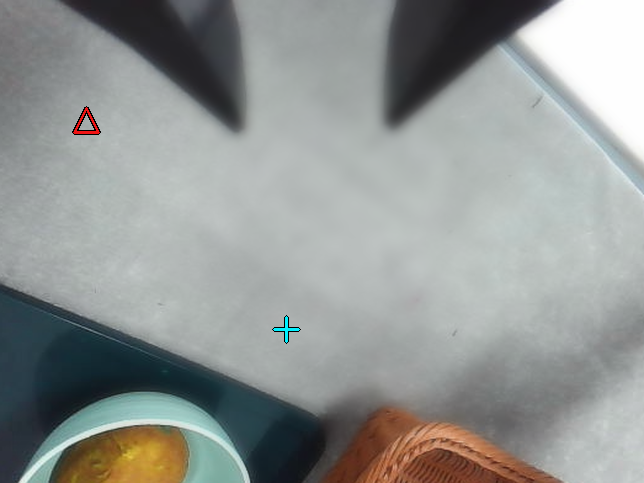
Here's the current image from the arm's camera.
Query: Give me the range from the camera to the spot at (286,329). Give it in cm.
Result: 33.9
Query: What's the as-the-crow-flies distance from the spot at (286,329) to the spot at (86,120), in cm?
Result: 16.2
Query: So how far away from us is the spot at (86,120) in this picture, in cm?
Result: 26.4
